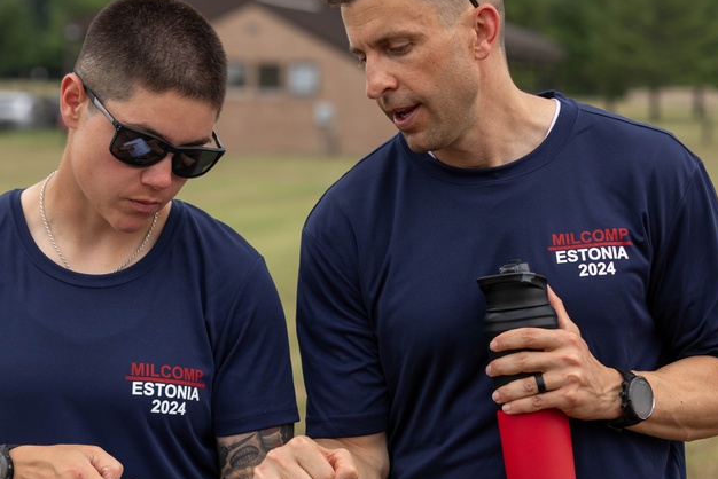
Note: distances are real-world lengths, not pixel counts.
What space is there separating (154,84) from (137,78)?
0.05m

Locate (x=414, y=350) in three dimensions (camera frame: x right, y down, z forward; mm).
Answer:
(136, 271, 3200)

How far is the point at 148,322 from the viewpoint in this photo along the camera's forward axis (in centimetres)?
323

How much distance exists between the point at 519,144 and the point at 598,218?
11.2 inches

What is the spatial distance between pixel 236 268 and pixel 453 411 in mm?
654

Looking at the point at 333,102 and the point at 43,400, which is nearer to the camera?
the point at 43,400

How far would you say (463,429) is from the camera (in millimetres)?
3192

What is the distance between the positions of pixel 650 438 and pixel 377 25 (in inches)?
47.7

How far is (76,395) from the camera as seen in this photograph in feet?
10.4

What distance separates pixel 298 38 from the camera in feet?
169

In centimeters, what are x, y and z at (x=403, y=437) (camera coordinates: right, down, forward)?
(11, 50, 332)

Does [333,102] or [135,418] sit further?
[333,102]

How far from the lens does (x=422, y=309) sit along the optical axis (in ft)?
10.4

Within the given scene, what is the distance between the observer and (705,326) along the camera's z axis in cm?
323

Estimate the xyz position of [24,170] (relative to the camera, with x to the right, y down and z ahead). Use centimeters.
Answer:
(-987, -205, 3839)

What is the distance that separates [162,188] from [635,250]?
117 cm

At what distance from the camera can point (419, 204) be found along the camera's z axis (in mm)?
3275

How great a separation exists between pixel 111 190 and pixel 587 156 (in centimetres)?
119

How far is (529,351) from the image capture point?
2876 millimetres

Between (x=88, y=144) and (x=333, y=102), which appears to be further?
(x=333, y=102)

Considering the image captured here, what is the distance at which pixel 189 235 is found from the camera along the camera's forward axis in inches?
133
